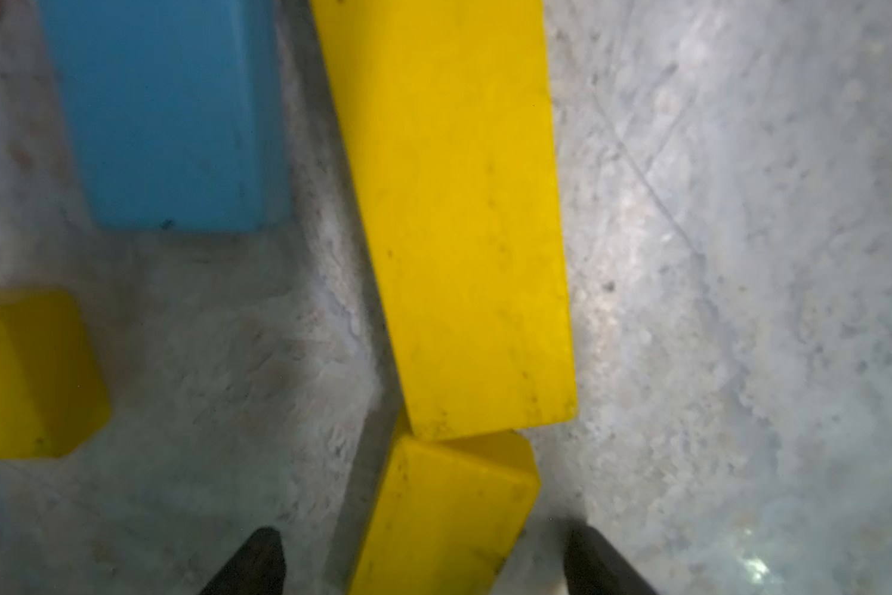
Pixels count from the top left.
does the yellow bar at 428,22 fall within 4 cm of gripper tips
No.

